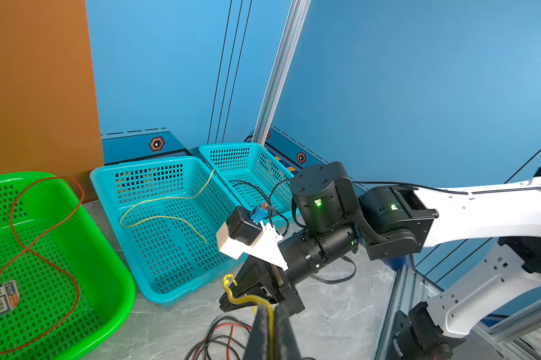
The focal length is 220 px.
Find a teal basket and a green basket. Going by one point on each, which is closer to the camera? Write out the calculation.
Teal basket: pixel (173, 263), depth ≈ 49.6 cm
Green basket: pixel (75, 247), depth ≈ 42.6 cm
Compare the depths: 42.6 < 49.6
Answer: green basket
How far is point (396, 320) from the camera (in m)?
0.581
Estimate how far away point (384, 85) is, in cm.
65.9
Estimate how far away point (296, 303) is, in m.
0.290
